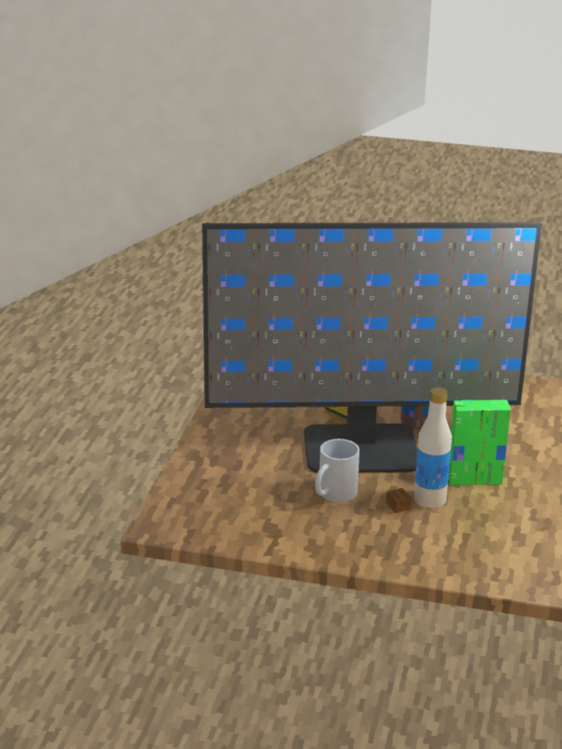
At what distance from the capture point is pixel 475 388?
2.627m

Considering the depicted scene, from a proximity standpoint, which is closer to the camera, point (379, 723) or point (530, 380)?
point (530, 380)

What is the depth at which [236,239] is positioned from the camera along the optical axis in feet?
8.055

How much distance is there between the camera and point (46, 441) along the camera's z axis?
442.8cm

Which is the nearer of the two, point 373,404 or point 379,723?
point 373,404

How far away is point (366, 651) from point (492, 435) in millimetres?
1193

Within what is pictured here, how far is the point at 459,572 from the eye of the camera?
2.345 metres

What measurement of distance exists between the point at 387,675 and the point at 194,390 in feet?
5.127

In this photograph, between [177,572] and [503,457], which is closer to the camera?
[503,457]

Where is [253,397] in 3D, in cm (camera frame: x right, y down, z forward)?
(-5.3, 4.4, 261.6)

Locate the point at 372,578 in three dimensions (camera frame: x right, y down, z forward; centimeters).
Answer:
(15.7, 35.0, 232.6)

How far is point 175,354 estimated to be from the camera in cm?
496.9

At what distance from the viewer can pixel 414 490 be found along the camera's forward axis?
253.7cm

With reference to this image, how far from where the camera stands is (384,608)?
370.3 centimetres

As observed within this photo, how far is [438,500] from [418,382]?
244mm

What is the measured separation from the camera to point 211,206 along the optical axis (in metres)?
6.229

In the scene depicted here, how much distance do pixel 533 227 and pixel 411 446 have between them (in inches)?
19.85
